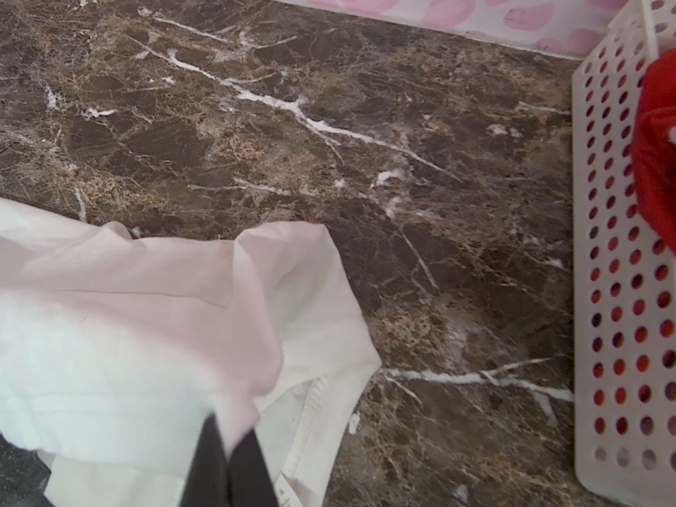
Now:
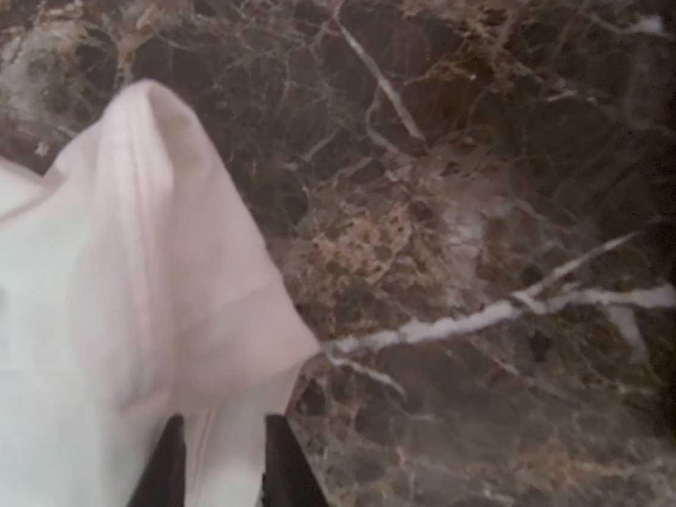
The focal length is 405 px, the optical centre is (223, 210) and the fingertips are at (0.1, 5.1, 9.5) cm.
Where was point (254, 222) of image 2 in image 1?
[356, 301]
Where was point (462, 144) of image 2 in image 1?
[457, 295]
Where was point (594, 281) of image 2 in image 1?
[526, 376]
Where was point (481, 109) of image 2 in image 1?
[467, 281]
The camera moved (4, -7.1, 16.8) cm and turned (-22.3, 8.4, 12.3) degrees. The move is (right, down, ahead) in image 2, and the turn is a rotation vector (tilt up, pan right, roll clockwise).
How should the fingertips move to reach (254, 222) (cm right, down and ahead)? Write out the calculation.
In image 1: (356, 301)
Lens distortion: small, but non-square pixels can throw off triangulation
Estimated depth ≈ 12.6 cm
Right of the camera = (x − centre x) × depth ÷ focal length = (254 − 223) × 12.6 ÷ 405 = 1.0 cm
Down from the camera = (y − centre y) × depth ÷ focal length = (222 − 210) × 12.6 ÷ 405 = 0.4 cm
From the fingertips = (right, down, depth) − fingertips = (1.0, 0.4, 12.6) − (0.1, 5.1, 9.5) = (0.9, -4.7, 3.1) cm
Would closing now pinch that exact spot? no
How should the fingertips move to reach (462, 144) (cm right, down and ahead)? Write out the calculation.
In image 1: (457, 295)
Lens distortion: small
Corrected for the turn = (457, 295) rotated by (22.3, -8.4, -12.3) degrees = (382, 93)
Parallax in x = 382 − 462 = -80 px
Pixels from centre = 382 − 223 = 159 px
Depth = (focal length × move right − pixels from centre × move ahead) ÷ parallax = (405 × 4 − 159 × 16.8) ÷ (-80) = (1620 − 2671.2) ÷ (-80) = -1051.2 ÷ (-80) = 13.1 cm
Right of the camera ≈ 7.8 cm
Down from the camera ≈ -2.0 cm
From the fingertips = (right, down, depth) − fingertips = (7.8, -2.0, 13.1) − (0.1, 5.1, 9.5) = (7.7, -7.1, 3.6) cm
Would closing now pinch that exact spot? no
